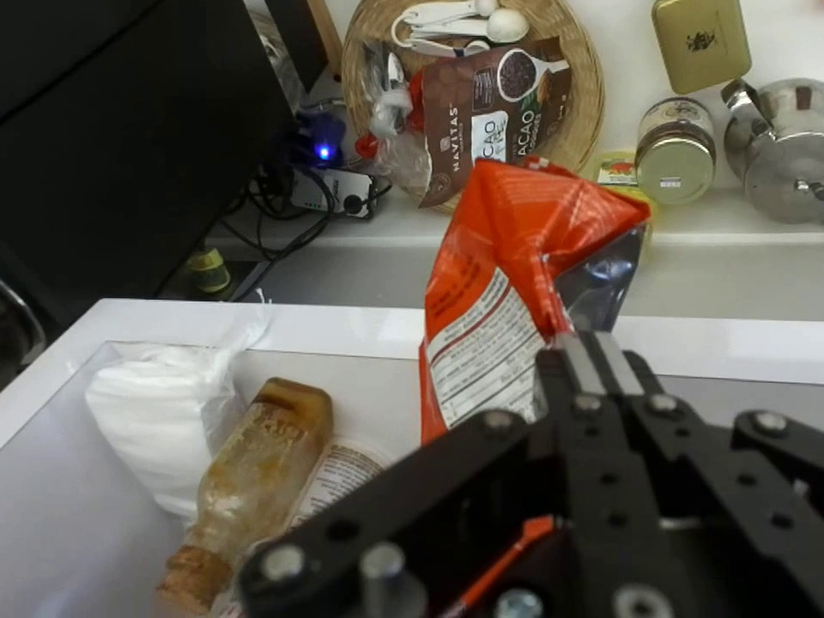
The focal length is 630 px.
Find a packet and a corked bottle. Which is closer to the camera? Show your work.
Packet: pixel (495, 93), depth: about 60.3 cm
Corked bottle: pixel (263, 466), depth: about 31.3 cm
Compare the depths: 31.3 < 60.3
Closer: corked bottle
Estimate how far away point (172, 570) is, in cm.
28.0
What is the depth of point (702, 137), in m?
0.59
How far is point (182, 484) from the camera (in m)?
0.38
